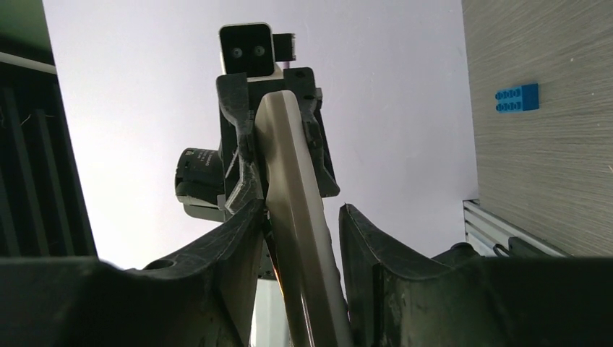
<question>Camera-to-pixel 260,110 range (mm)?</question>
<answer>About 150 millimetres.</answer>
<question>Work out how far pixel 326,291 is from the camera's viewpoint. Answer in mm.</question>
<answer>Maybe 107 millimetres.</answer>
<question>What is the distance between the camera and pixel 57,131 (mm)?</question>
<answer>I'd say 2160 millimetres.</answer>
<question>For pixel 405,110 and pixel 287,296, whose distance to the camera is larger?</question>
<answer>Pixel 405,110 is further away.</answer>
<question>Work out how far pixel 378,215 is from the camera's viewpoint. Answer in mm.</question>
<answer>Depth: 719 millimetres.</answer>
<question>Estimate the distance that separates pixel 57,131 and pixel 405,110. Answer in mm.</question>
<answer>About 2463 millimetres, straight-line.</answer>
